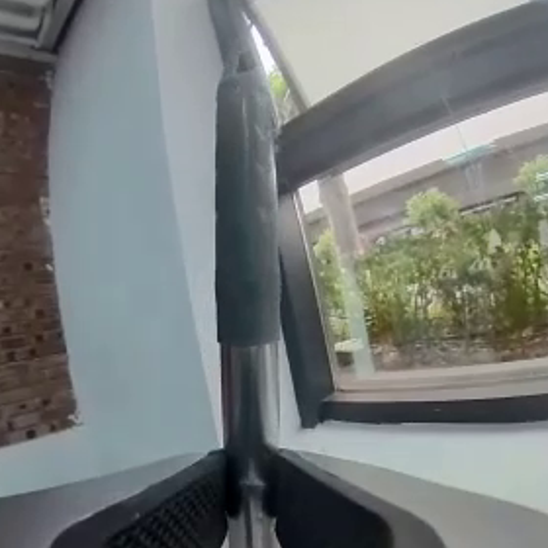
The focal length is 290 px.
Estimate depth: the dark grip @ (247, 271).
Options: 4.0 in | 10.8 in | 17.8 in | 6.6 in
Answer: 4.0 in
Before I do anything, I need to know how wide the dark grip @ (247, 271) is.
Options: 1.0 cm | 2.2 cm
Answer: 2.2 cm
